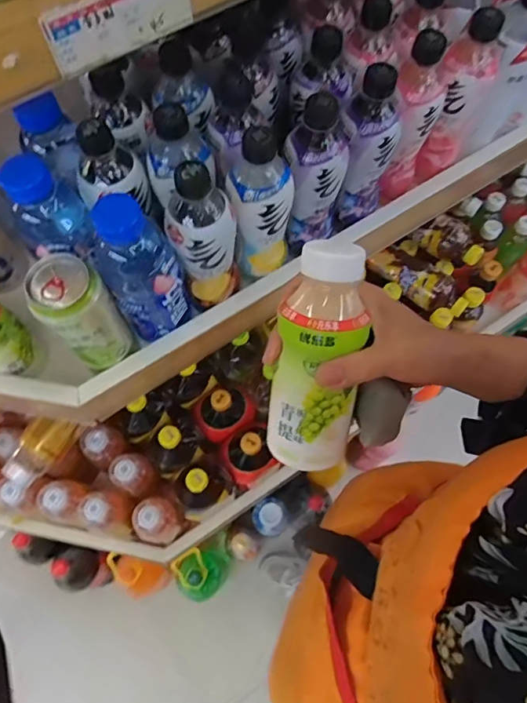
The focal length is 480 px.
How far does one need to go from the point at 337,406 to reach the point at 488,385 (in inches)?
5.14

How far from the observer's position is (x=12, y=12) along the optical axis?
290 millimetres

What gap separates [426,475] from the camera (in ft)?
1.708

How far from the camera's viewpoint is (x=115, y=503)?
2.413ft

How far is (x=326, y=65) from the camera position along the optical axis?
47.8 centimetres

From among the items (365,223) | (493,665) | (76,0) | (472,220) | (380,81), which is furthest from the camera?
(472,220)

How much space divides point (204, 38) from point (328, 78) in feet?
0.455

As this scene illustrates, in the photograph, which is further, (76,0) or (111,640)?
(111,640)

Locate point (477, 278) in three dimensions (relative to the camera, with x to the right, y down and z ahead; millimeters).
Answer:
(372, -126, 830)

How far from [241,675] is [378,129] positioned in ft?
4.759

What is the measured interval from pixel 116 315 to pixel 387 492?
1.124 feet

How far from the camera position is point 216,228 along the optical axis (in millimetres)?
432

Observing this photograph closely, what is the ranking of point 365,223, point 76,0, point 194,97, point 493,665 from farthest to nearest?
point 365,223, point 194,97, point 76,0, point 493,665

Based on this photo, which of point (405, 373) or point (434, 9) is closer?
point (405, 373)

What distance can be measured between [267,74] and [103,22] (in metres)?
0.213

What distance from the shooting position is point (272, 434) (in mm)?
346

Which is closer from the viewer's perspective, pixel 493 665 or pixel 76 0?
pixel 493 665

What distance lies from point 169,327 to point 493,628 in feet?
1.313

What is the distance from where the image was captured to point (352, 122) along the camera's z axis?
46.8cm

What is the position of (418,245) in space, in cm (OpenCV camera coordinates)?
(25.9, -17.6, 79.9)

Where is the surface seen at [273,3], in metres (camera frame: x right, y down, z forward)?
(0.010, -0.370, 0.506)

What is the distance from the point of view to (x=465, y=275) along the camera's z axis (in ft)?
2.714

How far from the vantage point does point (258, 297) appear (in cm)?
54.4
